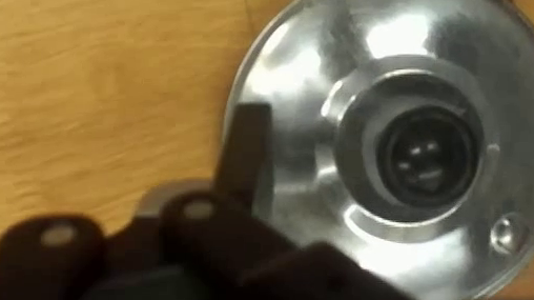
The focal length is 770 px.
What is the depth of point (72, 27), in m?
0.203
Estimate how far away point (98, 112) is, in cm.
20.4
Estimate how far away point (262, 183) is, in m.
0.131
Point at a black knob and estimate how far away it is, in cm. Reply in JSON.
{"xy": [425, 148], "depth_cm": 20.8}
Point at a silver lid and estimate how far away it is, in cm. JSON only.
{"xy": [402, 72], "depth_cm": 20.6}
